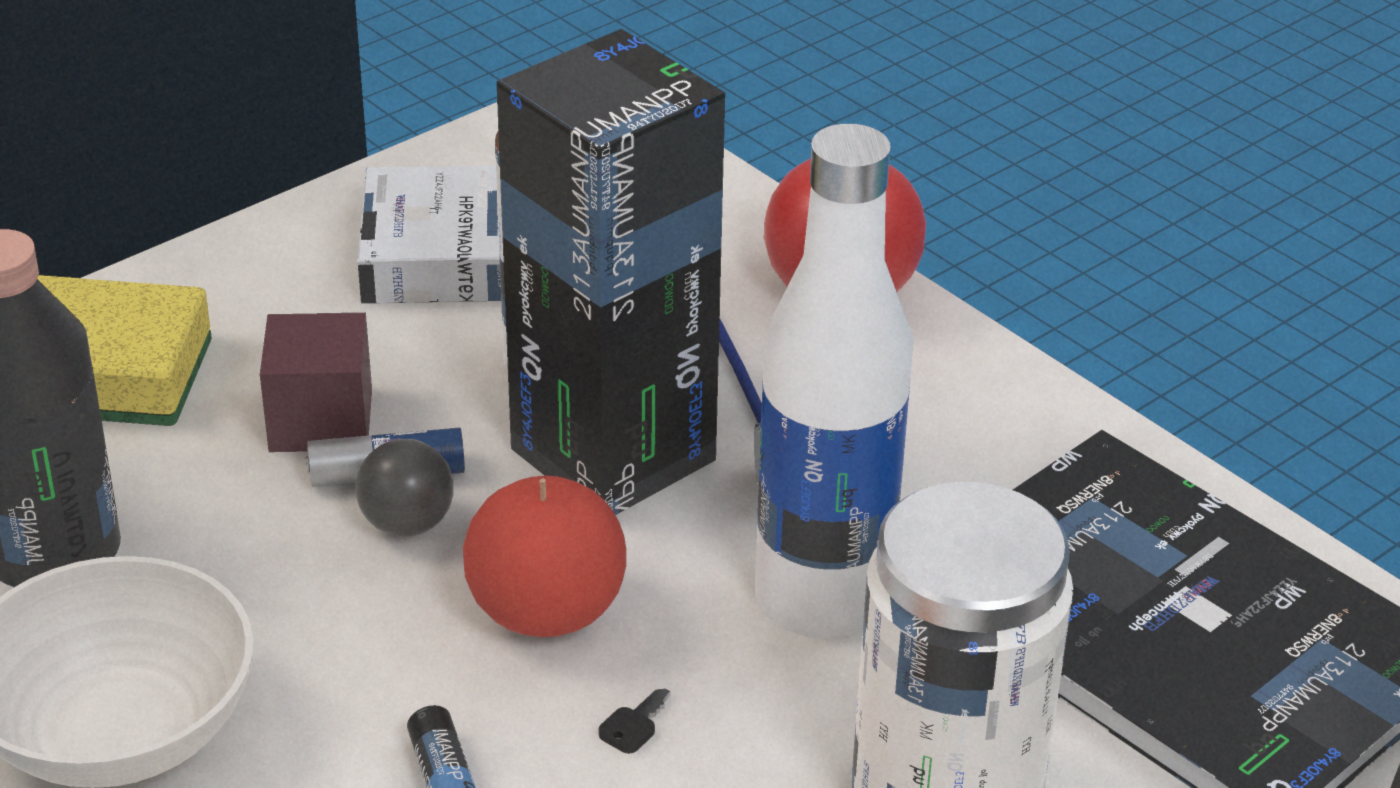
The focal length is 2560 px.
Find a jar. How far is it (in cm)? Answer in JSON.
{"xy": [962, 641], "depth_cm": 92.2}
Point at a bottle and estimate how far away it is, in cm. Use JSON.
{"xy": [832, 398], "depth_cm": 101.2}
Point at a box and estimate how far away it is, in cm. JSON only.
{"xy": [429, 235], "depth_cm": 127.8}
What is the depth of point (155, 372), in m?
1.181
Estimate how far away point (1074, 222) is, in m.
2.533
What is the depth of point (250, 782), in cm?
102.4
